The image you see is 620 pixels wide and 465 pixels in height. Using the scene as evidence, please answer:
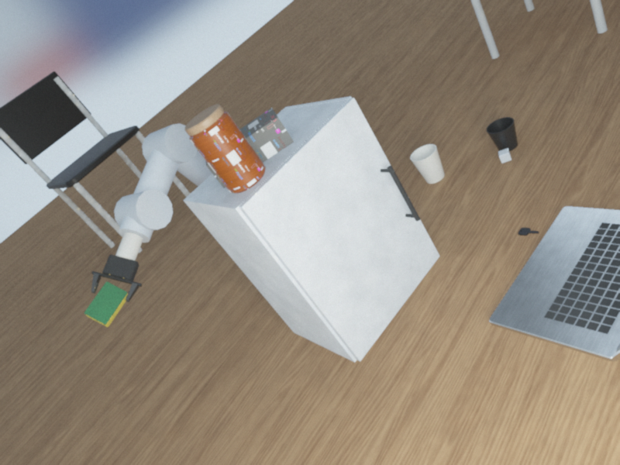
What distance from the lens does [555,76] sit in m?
1.58

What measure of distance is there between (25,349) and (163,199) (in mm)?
1463

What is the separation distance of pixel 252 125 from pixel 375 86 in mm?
1537

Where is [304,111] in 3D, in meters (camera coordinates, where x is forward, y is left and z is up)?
(1.095, 0.011, 0.270)

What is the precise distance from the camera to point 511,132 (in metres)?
1.36

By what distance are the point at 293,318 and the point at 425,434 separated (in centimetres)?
42.4

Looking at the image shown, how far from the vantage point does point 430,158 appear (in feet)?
4.67

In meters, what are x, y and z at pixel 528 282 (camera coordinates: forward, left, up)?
(1.002, -0.447, -0.102)

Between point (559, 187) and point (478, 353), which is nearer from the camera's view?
point (478, 353)

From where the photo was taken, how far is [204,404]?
49.90 inches

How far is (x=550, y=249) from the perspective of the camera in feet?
3.40

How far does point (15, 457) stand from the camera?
1.56 metres

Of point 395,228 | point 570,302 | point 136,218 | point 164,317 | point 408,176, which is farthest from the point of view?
point 164,317

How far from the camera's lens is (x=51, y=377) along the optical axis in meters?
1.86

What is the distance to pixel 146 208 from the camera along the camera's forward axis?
1.22 meters

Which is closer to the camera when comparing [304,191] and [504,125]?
[304,191]

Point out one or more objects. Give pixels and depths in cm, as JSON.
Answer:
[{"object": "laptop", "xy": [570, 286], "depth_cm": 94.0}, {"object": "cup", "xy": [504, 136], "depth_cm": 136.5}, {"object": "sponge", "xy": [106, 304], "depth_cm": 114.9}]

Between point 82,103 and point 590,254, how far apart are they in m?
2.46
